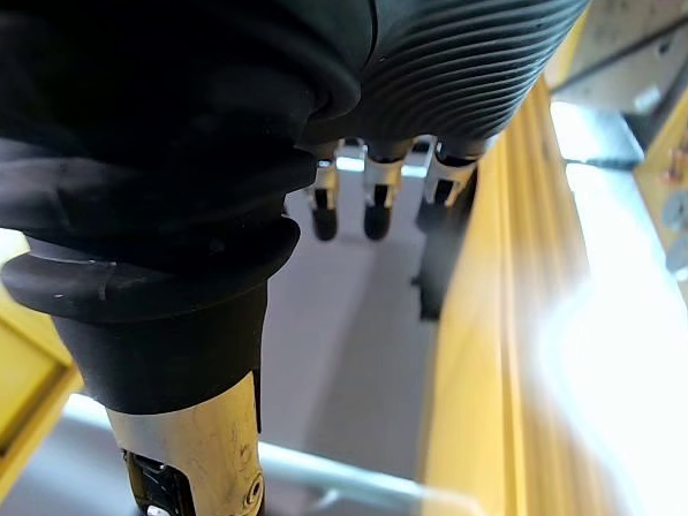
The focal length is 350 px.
Question: Would the surface at (378, 151) be more than 20 cm from the camera in this shot?
Answer: no

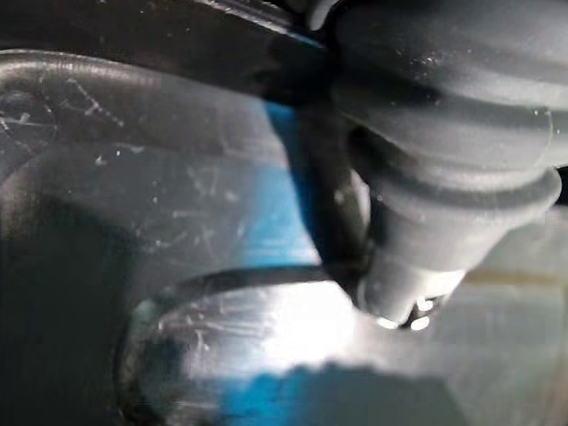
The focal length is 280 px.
Question: Would the surface at (171, 153) be more than 20 cm from the camera in this shot?
Answer: no

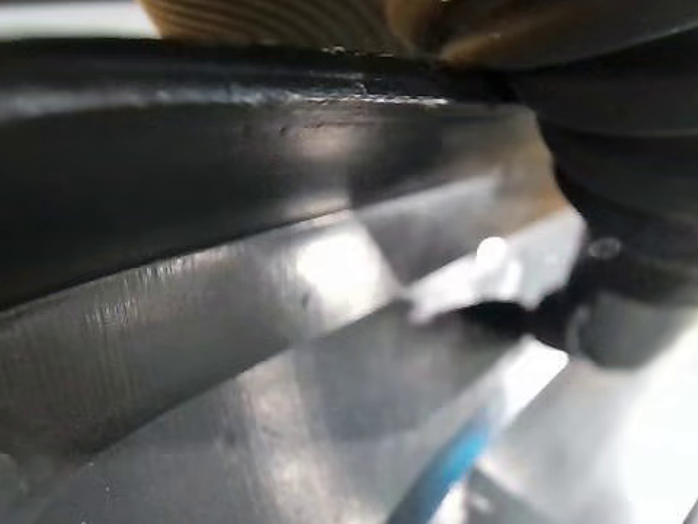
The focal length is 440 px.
Question: Would the surface at (361, 227) be more than 20 cm from the camera in this shot?
Answer: no

